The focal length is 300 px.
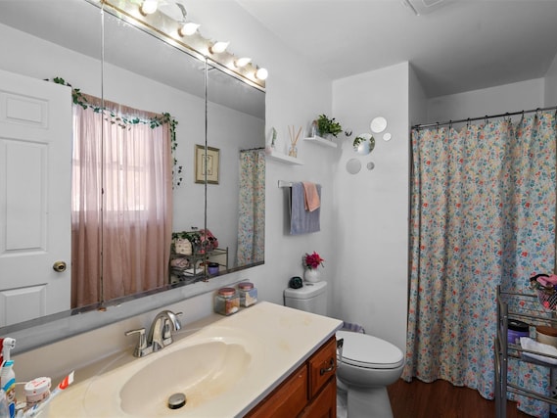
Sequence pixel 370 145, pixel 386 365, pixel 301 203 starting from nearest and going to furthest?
1. pixel 386 365
2. pixel 301 203
3. pixel 370 145

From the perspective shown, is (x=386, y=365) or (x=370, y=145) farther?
(x=370, y=145)

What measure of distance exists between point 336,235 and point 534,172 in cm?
146

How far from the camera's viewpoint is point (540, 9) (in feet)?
5.66

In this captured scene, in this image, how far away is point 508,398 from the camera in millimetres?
2172

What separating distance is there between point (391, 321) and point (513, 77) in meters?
2.37

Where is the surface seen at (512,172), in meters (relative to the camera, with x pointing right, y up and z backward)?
(1.68, 0.26, -2.20)

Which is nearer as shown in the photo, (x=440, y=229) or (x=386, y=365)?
(x=386, y=365)

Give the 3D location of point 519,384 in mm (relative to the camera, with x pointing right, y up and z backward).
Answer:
(1670, -1216, -2120)

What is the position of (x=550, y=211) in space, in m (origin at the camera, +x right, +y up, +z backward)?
(1.80, -0.02, -2.02)

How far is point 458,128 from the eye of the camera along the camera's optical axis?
9.86 feet

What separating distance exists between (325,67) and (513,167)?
1.58m

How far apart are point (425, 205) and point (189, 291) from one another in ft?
6.20

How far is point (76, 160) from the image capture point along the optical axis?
0.95 meters

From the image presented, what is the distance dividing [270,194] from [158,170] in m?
0.84

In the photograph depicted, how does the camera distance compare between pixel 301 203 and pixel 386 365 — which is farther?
pixel 301 203

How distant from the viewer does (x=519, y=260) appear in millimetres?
2114

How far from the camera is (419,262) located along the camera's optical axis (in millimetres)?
2379

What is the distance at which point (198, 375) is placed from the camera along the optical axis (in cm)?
113

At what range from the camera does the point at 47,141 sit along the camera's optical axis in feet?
2.87

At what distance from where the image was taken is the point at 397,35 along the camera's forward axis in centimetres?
200

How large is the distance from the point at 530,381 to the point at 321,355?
186 cm

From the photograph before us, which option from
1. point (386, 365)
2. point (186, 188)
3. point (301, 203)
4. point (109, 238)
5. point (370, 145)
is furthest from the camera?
point (370, 145)
